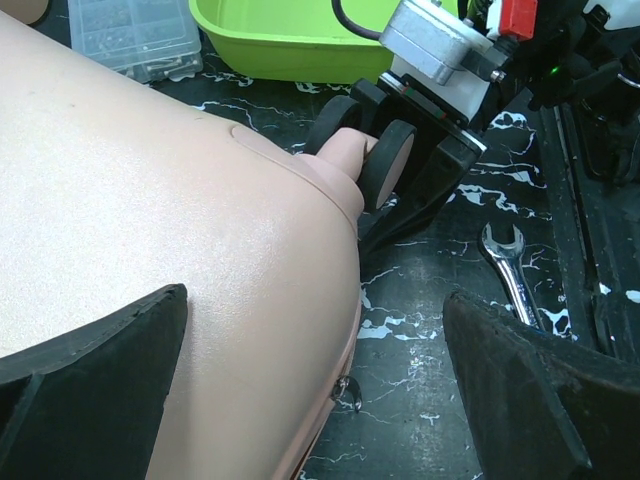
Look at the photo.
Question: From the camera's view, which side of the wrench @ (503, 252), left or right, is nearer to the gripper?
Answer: Left

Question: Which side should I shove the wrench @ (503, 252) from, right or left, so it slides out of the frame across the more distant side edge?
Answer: Right

